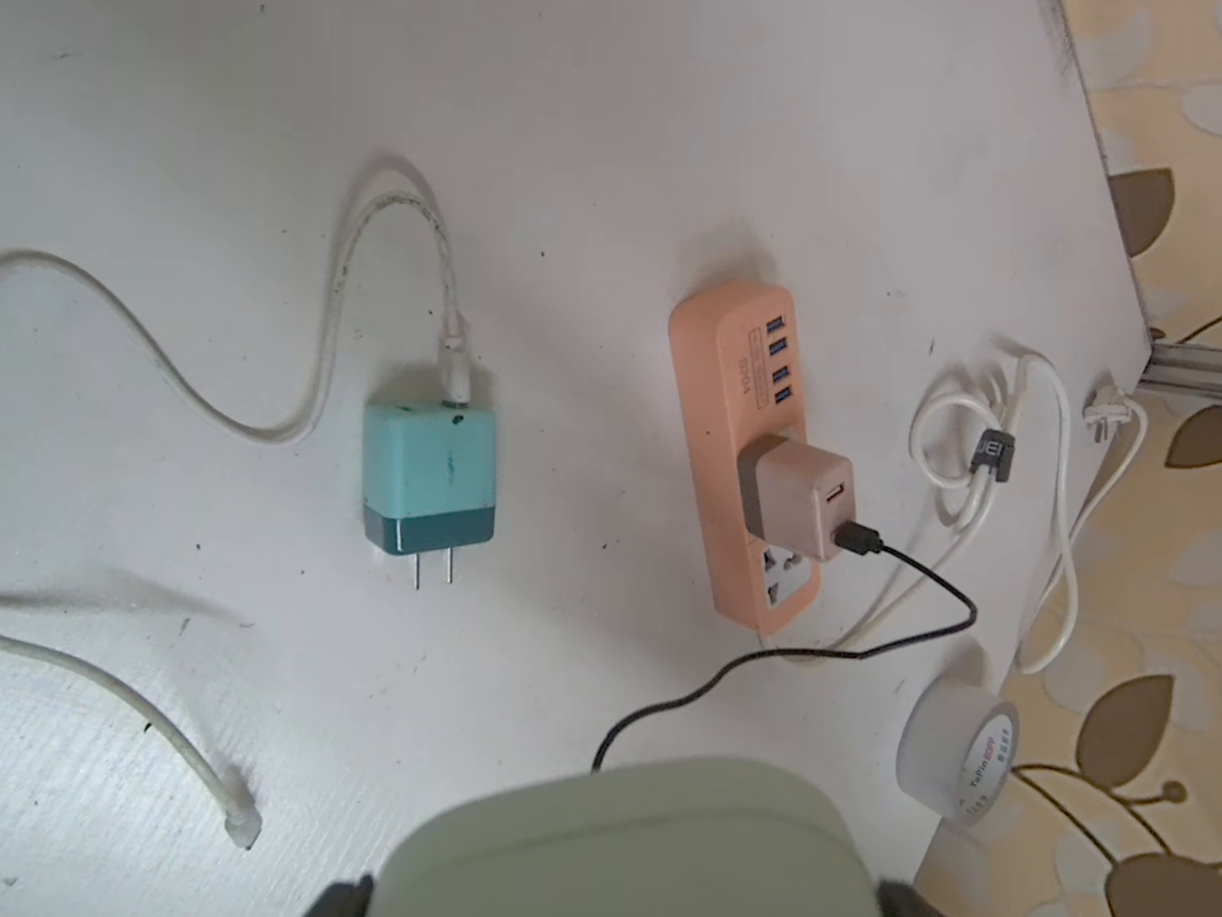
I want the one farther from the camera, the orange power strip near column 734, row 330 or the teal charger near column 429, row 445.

the orange power strip

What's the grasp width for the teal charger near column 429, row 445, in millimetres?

43mm

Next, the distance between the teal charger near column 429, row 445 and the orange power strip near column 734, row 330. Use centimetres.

14.0cm

